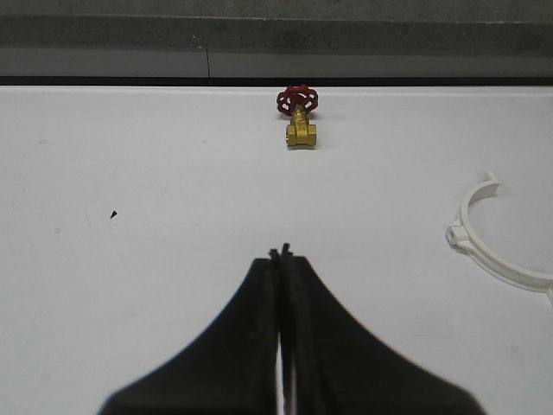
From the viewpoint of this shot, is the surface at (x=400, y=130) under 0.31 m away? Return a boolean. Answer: false
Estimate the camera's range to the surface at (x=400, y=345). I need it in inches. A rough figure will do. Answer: 13 in
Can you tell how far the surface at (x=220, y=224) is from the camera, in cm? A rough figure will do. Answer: 42 cm
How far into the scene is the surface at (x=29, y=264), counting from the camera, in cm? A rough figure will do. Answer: 38 cm
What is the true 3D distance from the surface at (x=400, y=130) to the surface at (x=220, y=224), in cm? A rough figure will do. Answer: 26 cm
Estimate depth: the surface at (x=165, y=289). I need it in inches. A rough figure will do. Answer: 14 in
